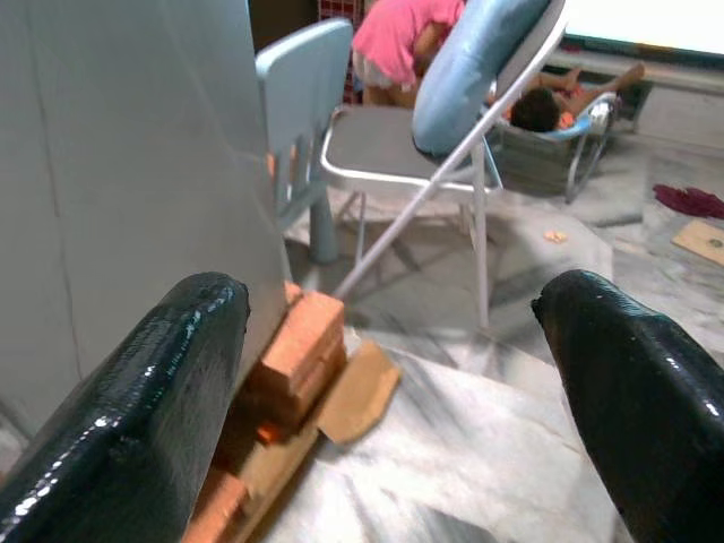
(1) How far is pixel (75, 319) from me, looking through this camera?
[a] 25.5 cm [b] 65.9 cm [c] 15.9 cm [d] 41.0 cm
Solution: d
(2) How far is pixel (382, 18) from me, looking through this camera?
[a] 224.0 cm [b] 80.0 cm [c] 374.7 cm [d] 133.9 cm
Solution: d
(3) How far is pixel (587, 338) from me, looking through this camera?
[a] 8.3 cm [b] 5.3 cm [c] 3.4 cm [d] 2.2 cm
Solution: a
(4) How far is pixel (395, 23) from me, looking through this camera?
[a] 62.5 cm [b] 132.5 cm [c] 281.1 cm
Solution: b
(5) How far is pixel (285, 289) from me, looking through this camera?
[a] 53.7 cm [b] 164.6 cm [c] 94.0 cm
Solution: c
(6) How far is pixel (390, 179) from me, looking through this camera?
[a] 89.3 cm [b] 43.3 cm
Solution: a
